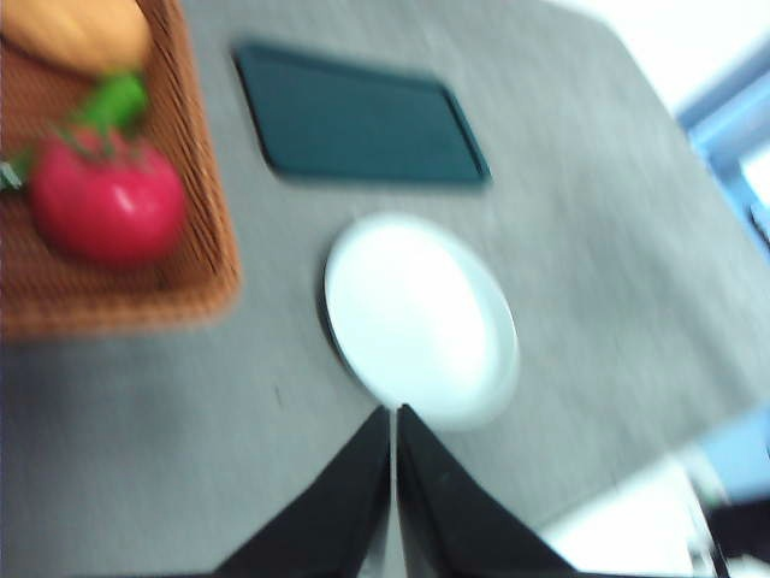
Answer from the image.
<question>Nudging the tomato seen at <105, 193> sideways with fingers on its left side in the camera's view: toward the gripper or away from the gripper?</question>
<answer>Toward the gripper.</answer>
<question>To slide the tomato seen at <105, 193> toward the centre of the photo, which side of it should you push on, left or right?</question>
<answer>Left.</answer>
